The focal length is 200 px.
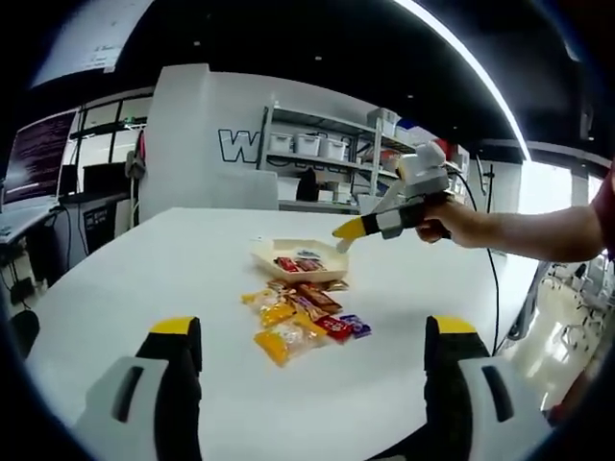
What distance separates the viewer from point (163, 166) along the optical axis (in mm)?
2030

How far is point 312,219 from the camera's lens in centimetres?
108.7

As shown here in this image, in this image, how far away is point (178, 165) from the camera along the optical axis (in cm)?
215.5

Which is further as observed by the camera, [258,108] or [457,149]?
[457,149]

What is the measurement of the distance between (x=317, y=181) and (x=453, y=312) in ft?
9.352

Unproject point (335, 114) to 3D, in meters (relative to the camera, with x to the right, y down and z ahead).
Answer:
(0.396, -1.890, 2.904)

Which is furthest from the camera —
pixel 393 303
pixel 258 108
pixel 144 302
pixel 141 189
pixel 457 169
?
pixel 457 169

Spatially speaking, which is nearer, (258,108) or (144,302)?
(144,302)

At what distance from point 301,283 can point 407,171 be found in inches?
9.71

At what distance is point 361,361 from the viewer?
0.626 feet

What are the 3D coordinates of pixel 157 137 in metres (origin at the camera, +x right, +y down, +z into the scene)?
(-2.009, -1.213, 1.862)

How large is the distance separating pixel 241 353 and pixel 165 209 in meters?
2.744

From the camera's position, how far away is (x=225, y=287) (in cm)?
31.6

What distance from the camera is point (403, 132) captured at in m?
2.836

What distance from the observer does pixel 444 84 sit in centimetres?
198.5

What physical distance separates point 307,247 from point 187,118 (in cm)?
272.4

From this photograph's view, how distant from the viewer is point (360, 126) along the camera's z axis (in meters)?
2.527

